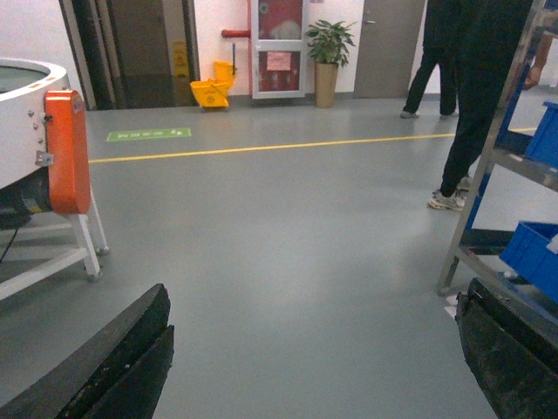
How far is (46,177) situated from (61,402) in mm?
1397

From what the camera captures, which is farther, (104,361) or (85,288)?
(85,288)

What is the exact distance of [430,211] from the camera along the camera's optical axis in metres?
2.328

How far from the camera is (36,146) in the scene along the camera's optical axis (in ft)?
3.789

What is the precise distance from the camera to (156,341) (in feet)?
0.295

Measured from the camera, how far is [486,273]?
131.4cm

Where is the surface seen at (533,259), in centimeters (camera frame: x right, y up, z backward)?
(89.0, -15.2, -125.1)

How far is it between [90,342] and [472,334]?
3.72 inches

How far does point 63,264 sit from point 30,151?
21.17 inches

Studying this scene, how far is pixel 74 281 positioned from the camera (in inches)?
62.82

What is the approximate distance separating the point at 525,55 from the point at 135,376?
1.355m

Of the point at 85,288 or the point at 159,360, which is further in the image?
the point at 85,288

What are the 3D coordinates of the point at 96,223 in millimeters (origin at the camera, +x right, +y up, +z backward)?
(-912, -32, -1699)

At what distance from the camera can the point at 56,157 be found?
1.200 meters

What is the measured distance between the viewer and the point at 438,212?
232.0 centimetres

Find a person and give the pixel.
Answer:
(475, 97)

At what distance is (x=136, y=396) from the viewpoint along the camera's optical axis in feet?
0.269

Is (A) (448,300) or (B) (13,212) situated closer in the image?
(B) (13,212)
